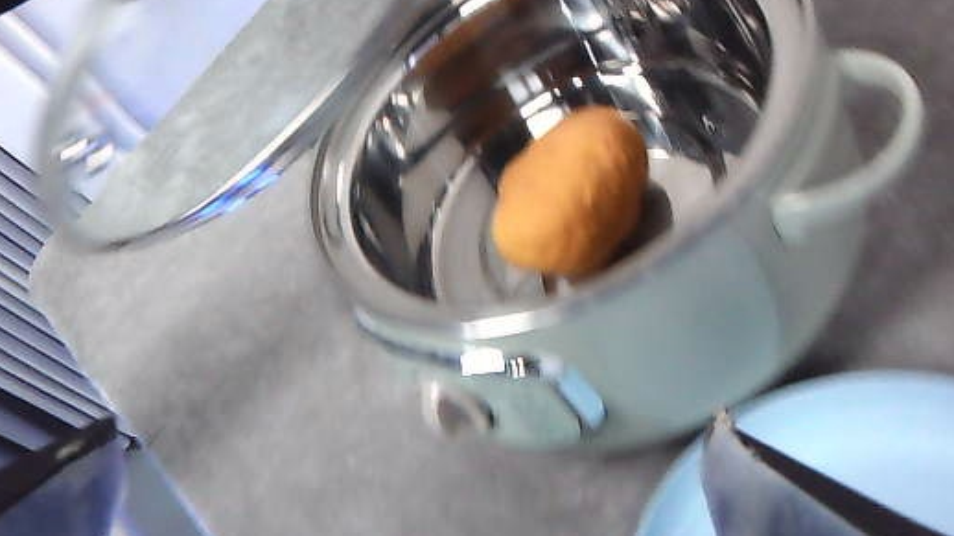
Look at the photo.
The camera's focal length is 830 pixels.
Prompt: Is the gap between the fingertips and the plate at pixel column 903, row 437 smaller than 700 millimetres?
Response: Yes

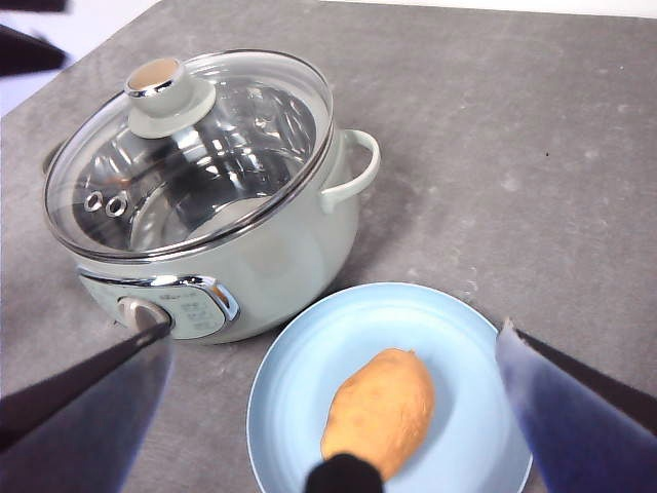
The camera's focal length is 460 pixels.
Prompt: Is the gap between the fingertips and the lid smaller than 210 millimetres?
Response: No

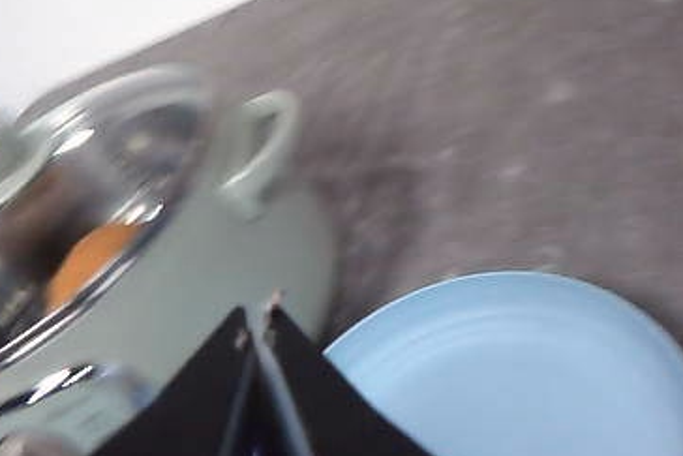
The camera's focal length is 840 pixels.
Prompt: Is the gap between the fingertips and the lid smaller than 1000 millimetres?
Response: Yes

